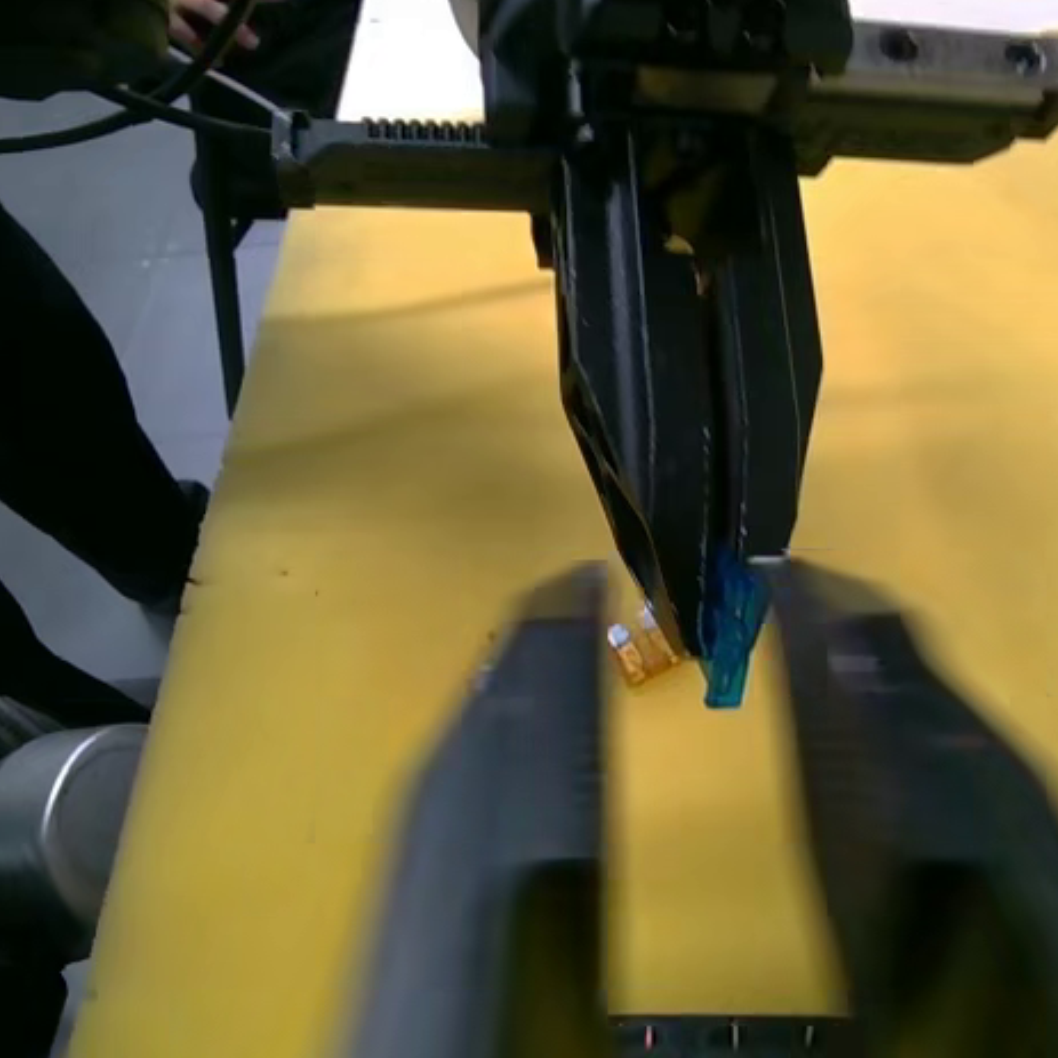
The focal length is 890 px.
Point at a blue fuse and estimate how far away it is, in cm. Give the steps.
Pixel: (736, 606)
Edges: (718, 706), (745, 562)
Apparent size = sqrt((745 - 718)^2 + (706 - 562)^2) = 147 px
Physical size ≈ 1.7 cm
Distance = focal length * physical size / apparent size = 890 * 1.7 / 147 = 10.3 cm
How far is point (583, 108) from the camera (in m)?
0.121
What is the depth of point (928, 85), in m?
0.128
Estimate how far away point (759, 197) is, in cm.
12.3
